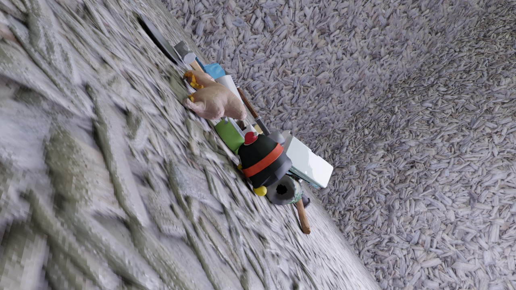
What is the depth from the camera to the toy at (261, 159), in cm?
74.7
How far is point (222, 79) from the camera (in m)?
1.431
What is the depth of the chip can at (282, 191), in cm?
93.3
